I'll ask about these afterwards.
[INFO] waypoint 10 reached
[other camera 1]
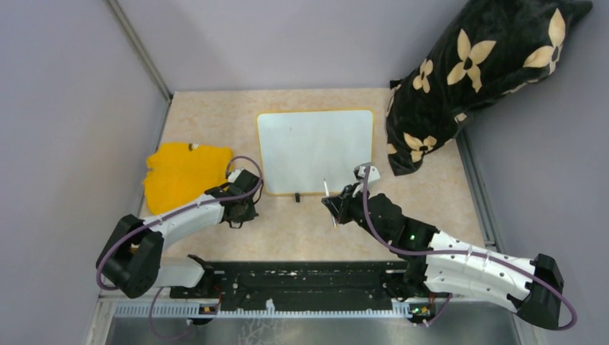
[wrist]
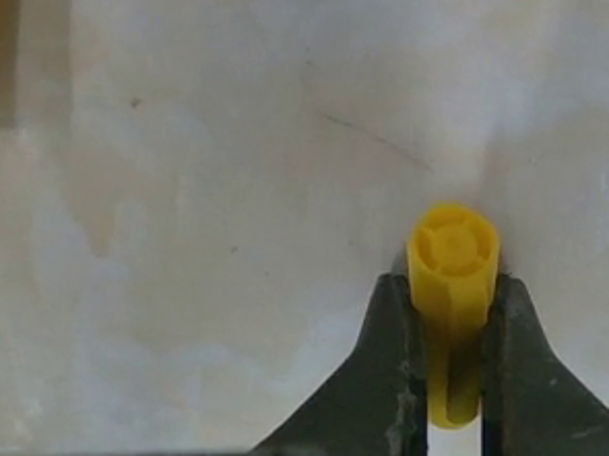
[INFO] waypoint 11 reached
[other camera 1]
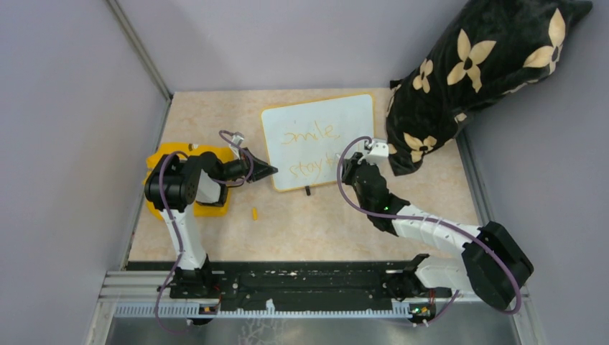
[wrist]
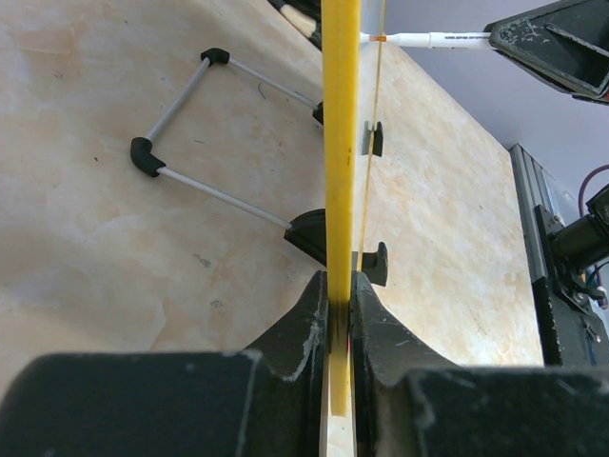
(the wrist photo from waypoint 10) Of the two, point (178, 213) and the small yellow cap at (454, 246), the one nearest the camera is the small yellow cap at (454, 246).
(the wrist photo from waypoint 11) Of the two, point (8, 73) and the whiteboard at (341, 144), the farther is point (8, 73).
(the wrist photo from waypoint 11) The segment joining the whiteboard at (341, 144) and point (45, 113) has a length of twenty-one centimetres.
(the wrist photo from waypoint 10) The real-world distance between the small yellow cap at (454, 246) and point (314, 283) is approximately four centimetres.
